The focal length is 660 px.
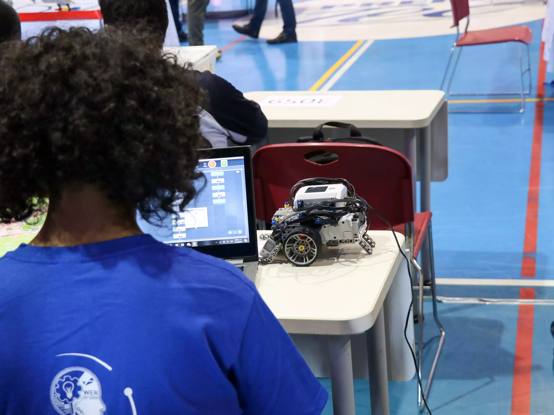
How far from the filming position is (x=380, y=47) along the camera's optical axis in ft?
26.7

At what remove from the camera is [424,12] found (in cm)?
1023

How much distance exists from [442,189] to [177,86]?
3433 millimetres

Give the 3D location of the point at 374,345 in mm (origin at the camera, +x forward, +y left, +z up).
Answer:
(1671, -245, -349)

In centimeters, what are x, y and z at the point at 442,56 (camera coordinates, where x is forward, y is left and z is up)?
(731, -182, 166)

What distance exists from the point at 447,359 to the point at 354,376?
584 millimetres

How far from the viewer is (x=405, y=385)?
93.1 inches

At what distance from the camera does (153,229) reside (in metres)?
1.58

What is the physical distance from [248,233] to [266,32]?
8.46m

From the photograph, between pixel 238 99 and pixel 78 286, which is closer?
pixel 78 286

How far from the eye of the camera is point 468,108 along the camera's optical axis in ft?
18.2

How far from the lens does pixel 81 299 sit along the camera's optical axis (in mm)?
736

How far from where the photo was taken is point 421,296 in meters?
2.18

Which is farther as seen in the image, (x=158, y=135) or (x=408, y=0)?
(x=408, y=0)

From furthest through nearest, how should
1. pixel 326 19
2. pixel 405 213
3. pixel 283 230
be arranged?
pixel 326 19
pixel 405 213
pixel 283 230

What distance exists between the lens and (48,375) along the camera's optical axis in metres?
0.74

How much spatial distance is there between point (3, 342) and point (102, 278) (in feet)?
0.45

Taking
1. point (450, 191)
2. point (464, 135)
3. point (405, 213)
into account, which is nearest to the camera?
point (405, 213)

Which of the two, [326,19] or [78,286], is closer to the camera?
[78,286]

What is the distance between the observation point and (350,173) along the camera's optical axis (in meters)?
2.17

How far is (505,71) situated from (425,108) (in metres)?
4.31

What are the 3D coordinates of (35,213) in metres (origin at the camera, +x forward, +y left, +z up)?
(0.89, 0.33, -0.01)

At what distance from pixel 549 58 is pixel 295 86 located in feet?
7.50
